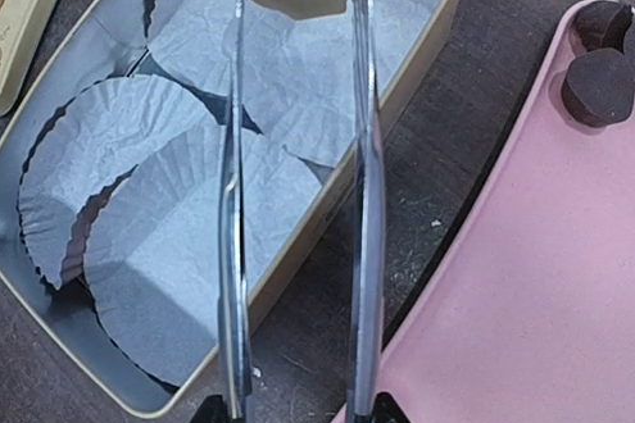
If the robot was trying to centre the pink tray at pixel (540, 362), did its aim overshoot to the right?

no

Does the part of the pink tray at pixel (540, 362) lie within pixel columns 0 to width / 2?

no

